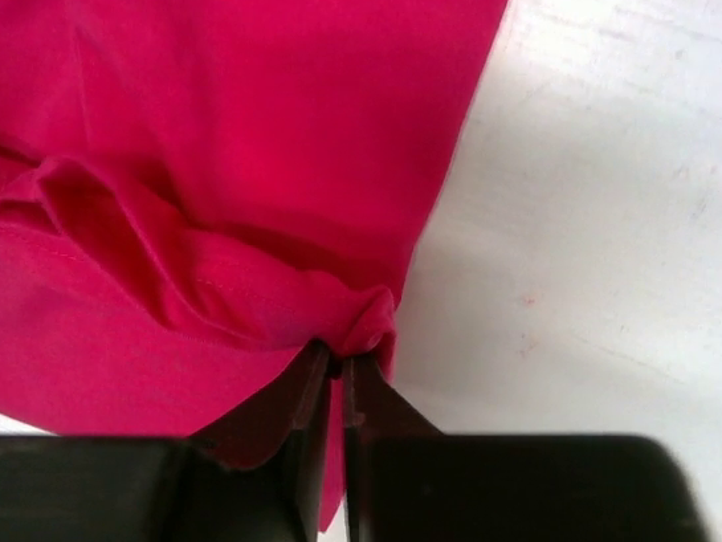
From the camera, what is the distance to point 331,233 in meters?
0.18

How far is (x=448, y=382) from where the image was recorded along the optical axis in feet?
0.65

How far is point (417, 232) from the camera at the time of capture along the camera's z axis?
17.5 centimetres

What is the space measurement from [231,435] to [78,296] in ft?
0.49

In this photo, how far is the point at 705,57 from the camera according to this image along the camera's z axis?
14.5cm

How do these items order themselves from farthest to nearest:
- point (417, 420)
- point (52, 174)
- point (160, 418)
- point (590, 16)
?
point (160, 418) → point (52, 174) → point (590, 16) → point (417, 420)

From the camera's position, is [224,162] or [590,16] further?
[224,162]

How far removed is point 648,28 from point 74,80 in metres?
0.18

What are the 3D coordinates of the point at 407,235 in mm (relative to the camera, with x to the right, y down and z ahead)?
(16, -12, 176)

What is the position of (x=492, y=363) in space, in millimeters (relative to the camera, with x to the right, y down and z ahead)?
(49, 35, 191)

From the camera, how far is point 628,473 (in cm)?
3.3

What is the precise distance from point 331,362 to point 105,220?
0.10 meters

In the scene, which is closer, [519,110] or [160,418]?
[519,110]

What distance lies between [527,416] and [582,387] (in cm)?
2.4

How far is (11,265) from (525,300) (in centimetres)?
19.2

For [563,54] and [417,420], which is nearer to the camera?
[417,420]

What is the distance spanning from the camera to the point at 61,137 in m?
0.18

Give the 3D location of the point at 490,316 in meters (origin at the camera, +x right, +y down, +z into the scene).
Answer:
(0.046, 0.016, 0.183)

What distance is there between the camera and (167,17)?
0.16 metres

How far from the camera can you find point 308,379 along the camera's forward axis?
112 mm

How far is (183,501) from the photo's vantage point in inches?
1.70

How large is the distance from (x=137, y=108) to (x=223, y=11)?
0.141 ft

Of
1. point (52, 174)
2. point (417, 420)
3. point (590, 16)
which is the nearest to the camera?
point (417, 420)
